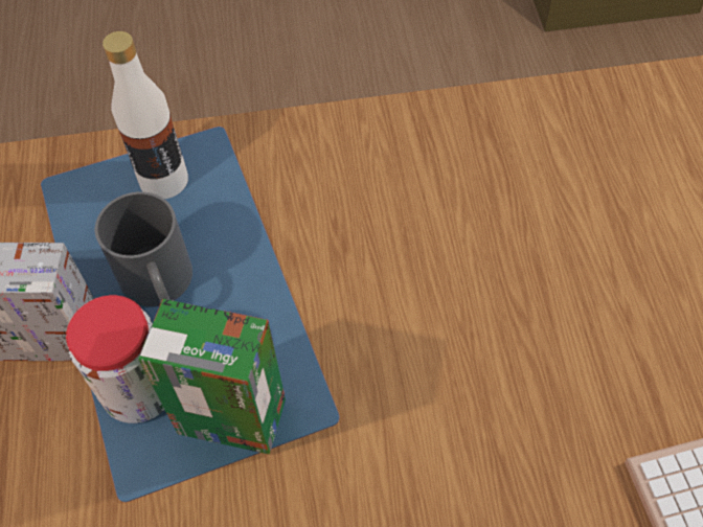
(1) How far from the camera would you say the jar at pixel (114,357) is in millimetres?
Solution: It's 818 millimeters away.
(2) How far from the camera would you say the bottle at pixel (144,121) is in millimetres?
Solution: It's 967 millimeters away.
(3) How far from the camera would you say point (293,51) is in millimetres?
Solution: It's 2273 millimeters away.
